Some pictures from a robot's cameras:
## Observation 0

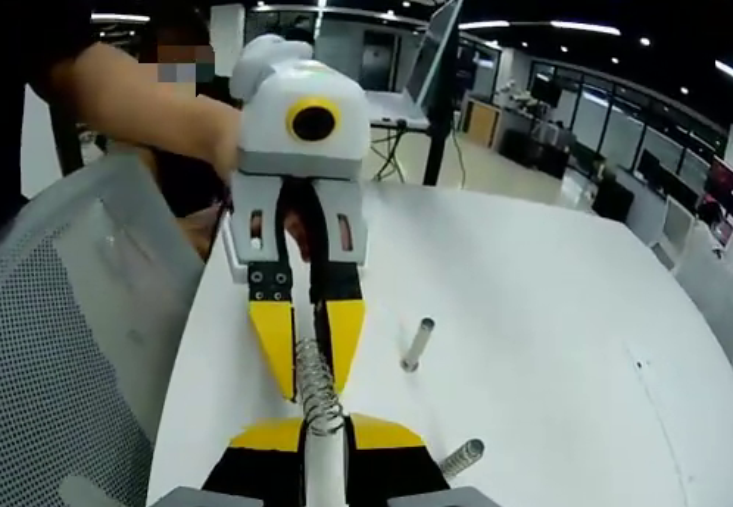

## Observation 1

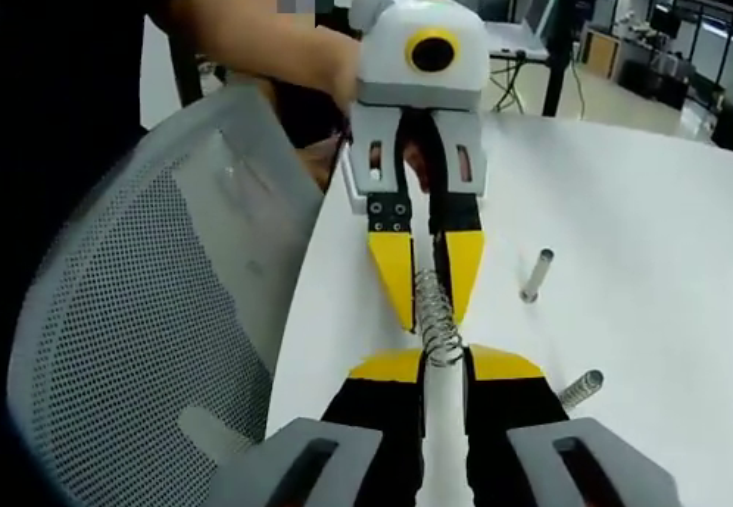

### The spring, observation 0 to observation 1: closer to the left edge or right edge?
right edge

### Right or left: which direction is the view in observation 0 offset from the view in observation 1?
right

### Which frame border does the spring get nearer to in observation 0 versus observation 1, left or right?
left

